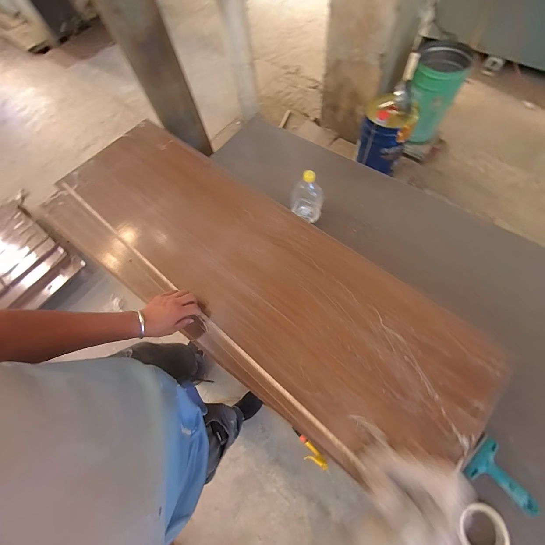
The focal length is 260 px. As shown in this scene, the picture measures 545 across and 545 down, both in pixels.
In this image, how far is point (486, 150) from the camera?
170.6cm

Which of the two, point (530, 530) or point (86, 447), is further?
point (530, 530)

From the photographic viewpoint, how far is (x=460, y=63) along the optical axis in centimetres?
129.7

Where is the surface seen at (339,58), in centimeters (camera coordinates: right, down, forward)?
(37.7, -119.9, 143.9)

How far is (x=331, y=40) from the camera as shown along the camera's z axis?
1375mm

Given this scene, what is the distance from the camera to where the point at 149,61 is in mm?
765

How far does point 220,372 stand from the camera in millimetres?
1274

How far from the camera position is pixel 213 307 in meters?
0.631

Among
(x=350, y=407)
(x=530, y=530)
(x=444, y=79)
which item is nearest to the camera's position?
(x=350, y=407)

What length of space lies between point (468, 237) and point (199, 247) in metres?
0.813

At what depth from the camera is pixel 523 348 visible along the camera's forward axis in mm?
671

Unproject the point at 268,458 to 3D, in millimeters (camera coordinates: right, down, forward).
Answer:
(-19, 829, 1143)

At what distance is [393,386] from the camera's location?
1.734ft

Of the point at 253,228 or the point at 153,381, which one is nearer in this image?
the point at 153,381

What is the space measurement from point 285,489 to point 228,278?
1.016 metres

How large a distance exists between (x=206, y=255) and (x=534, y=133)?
236.8 centimetres

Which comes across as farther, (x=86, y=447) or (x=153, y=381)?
(x=153, y=381)

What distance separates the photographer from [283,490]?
1091mm

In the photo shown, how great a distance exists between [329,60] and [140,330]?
173.0 centimetres

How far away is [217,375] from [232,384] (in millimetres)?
87

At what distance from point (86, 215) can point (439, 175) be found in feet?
6.164

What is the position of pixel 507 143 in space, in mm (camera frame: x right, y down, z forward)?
(1582, -870, 1728)

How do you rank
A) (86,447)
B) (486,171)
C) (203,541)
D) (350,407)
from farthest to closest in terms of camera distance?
(486,171)
(203,541)
(350,407)
(86,447)
